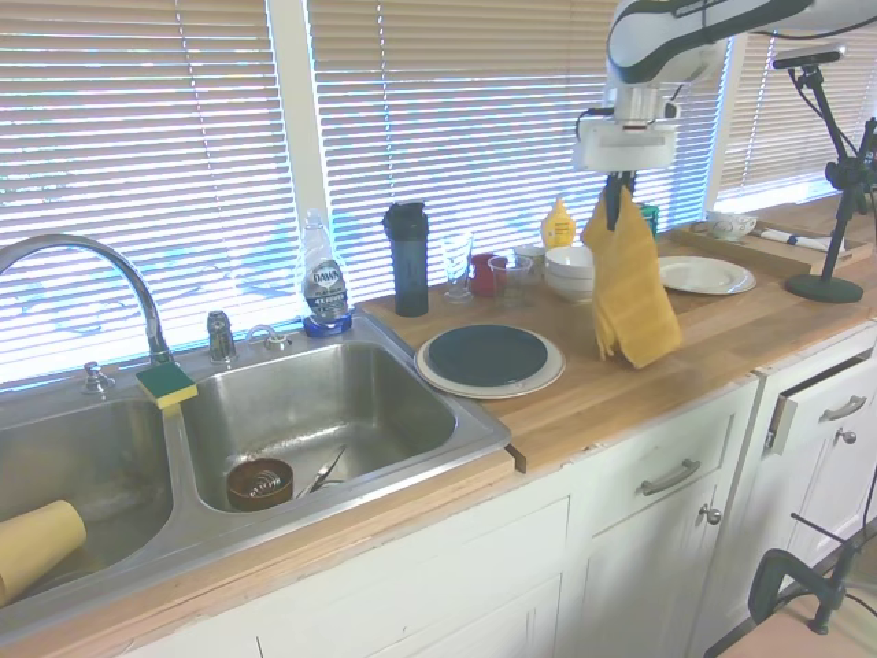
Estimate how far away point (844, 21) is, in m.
0.590
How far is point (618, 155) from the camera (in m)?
0.889
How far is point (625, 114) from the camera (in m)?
0.854
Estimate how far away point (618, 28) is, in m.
0.730
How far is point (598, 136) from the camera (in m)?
0.861
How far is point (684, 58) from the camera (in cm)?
73.7
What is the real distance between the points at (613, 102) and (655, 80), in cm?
10.9
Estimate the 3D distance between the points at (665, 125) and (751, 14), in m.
0.283
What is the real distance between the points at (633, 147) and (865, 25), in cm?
33.9
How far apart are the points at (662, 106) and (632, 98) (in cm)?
6.5
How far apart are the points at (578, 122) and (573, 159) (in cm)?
5.6
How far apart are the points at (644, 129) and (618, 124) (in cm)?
4.8
